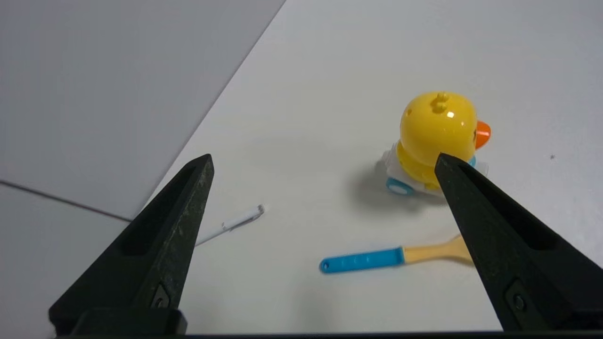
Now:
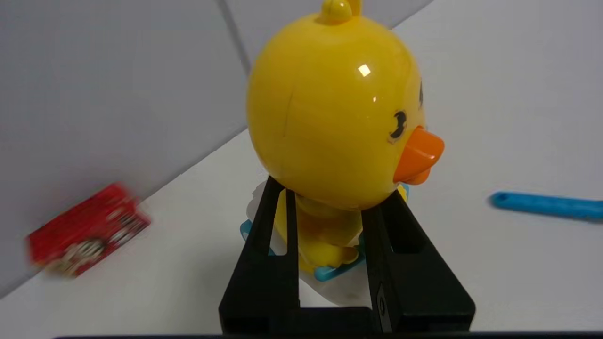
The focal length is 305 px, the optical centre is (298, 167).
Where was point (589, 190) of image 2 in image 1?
[392, 236]
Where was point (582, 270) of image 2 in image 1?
[389, 319]
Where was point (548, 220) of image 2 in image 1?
[364, 277]
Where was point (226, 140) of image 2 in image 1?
hidden
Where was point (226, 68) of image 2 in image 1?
[59, 219]
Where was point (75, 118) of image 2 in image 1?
out of view
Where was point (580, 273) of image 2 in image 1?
[388, 322]
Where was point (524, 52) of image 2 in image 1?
[337, 93]
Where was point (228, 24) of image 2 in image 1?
[33, 192]
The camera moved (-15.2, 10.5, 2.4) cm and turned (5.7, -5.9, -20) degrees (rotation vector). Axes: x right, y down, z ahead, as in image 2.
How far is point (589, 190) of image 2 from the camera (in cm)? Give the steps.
Match in image 1: (392, 236)
Lens distortion: small
Without the rotation = (392, 236) rotated by (-5.7, 5.9, 20) degrees = (394, 307)
Parallax in x = 394 − 589 = -195 px
Pixels from centre = 394 − 298 = 96 px
Depth = (focal length × move right − pixels from centre × move ahead) / parallax = (305 × (-15.2) − 96 × 2.4) / (-195) = (-4636 − 230.4) / (-195) = -4866.4 / (-195) = 25.0 cm
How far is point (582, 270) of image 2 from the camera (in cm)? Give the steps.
Match in image 1: (389, 319)
Lens distortion: small
Without the rotation = (389, 319) rotated by (-5.7, 5.9, 20) degrees = (361, 394)
Parallax in x = 361 − 582 = -221 px
Pixels from centre = 361 − 298 = 63 px
Depth = (focal length × move right − pixels from centre × move ahead) / parallax = (305 × (-15.2) − 63 × 2.4) / (-221) = (-4636 − 151.2) / (-221) = -4787.2 / (-221) = 21.7 cm
